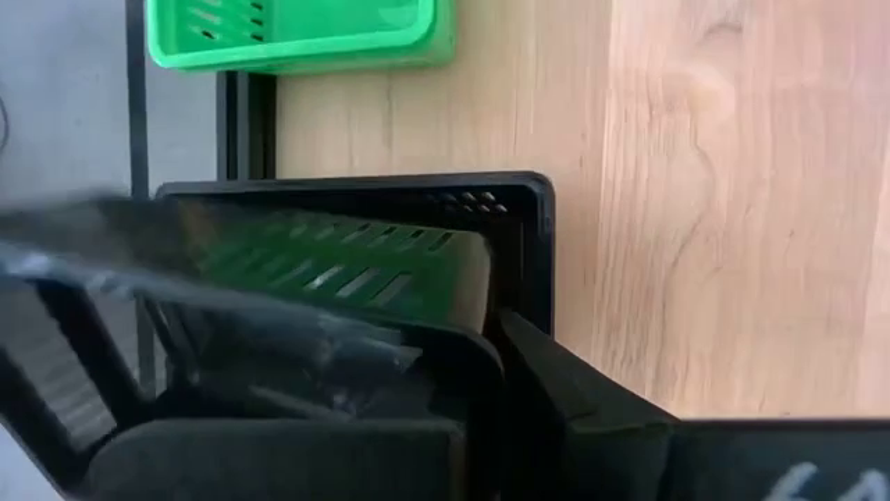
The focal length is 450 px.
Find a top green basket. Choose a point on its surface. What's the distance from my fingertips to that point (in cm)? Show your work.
Where the fingertips would meet: pixel (490, 333), depth ~ 11.0 cm
Top green basket: pixel (189, 22), depth ~ 16.9 cm
Forward = object depth - fingertip depth = 16.9 - 11.0 = 5.9 cm
Right of the fingertips ~ -10.8 cm
Down from the fingertips ~ -10.7 cm
Straight-line distance = sqrt(forward**2 + right**2 + down**2) = sqrt(5.9**2 + (-10.8)**2 + (-10.7)**2) = 16.3 cm
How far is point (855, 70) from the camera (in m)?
0.15
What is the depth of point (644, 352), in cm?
17.6
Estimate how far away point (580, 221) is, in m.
0.18
